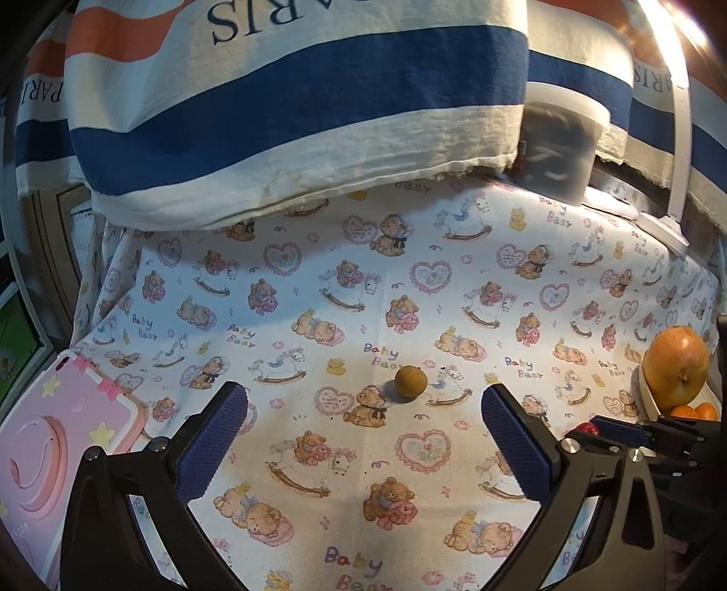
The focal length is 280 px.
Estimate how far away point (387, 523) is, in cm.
11.7
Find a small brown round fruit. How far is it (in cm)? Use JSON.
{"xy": [410, 380], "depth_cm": 18.9}
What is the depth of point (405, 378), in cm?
19.0
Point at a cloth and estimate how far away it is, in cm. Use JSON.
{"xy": [339, 485], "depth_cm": 13.7}
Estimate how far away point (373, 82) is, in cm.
13.2
